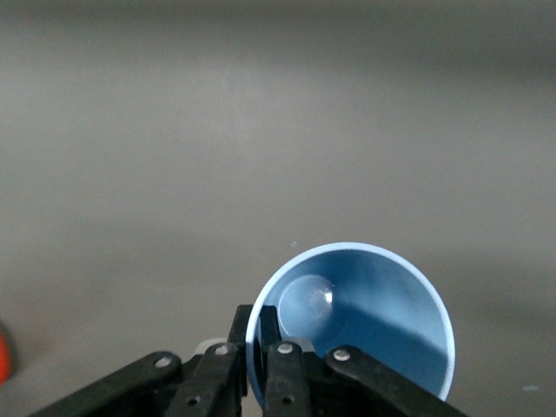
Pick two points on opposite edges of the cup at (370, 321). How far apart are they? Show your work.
Physical span ≈ 8.3 cm
Opposite edges: (248, 325), (450, 319)
Apparent span = sqrt((450 - 248)^2 + (325 - 319)^2) = 202 px
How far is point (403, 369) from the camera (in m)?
0.15
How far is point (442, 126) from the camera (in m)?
0.48
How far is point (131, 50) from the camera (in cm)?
56.7
